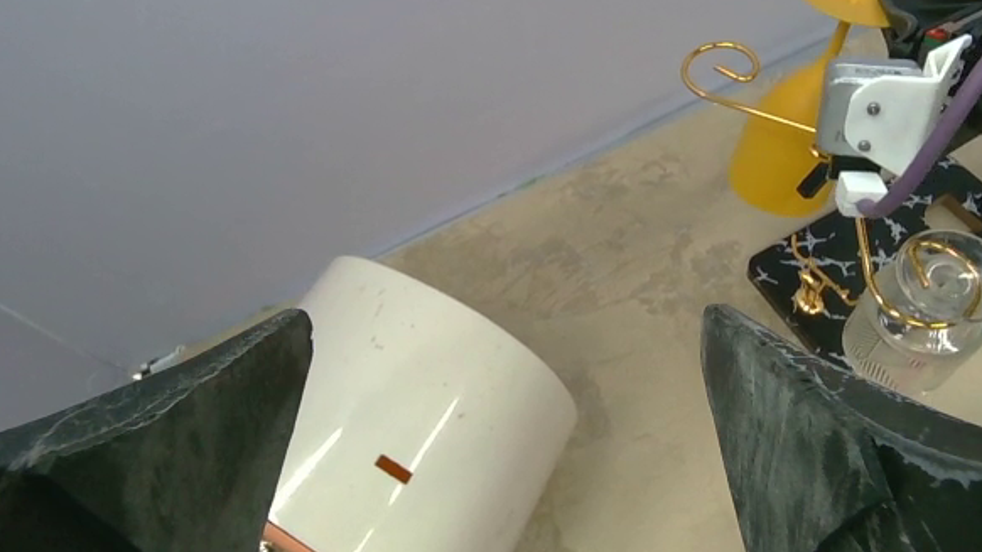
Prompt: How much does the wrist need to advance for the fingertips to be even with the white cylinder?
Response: Roughly 3.6 inches

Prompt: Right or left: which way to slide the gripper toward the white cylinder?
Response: Left

